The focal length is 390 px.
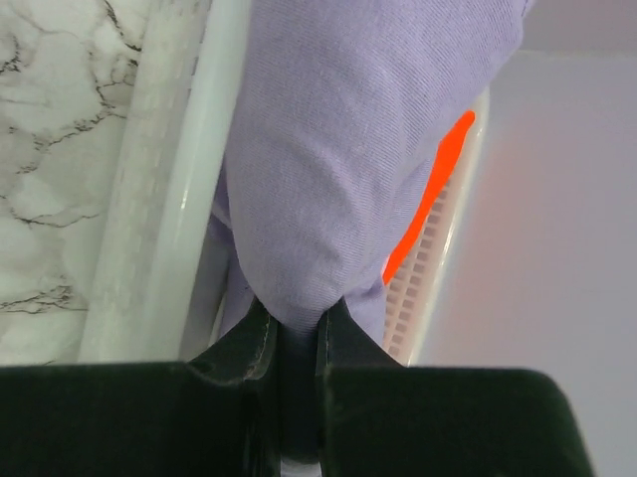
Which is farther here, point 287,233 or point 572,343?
point 572,343

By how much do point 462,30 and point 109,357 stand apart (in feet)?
0.58

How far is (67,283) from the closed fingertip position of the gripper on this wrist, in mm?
120

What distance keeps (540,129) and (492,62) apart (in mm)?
200

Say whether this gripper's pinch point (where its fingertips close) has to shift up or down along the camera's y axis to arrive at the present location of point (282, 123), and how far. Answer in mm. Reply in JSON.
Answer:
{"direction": "up", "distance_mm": 51}

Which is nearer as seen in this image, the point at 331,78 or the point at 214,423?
the point at 214,423

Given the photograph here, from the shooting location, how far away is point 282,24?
0.10 meters

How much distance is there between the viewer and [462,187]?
1.023ft

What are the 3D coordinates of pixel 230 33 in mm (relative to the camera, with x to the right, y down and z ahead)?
(-24, -55, 102)

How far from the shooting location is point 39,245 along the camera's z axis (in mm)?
170

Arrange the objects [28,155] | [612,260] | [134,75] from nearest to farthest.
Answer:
[28,155], [134,75], [612,260]

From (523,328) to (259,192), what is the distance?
0.26m

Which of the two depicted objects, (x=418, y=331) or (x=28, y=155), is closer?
(x=28, y=155)

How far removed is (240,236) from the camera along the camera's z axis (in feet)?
0.37

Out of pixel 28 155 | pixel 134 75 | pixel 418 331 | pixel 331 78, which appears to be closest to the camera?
pixel 331 78

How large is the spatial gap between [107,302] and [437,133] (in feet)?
0.49

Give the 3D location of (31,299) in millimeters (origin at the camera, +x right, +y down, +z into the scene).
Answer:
(-130, 26, 173)

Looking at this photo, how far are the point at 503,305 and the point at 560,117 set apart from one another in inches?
5.75

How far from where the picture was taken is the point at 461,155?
308mm

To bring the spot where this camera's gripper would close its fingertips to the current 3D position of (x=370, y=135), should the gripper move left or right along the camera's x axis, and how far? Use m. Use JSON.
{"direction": "right", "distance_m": 0.020}

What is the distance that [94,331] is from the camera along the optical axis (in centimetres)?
17.8

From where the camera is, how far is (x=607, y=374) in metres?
0.26

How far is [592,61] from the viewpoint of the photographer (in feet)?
0.89

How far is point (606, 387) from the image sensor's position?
264 millimetres

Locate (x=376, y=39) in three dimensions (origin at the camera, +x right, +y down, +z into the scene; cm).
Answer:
(1.5, -5.3, 10.3)

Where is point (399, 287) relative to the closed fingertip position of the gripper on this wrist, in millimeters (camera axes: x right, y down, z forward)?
(72, 20, 180)
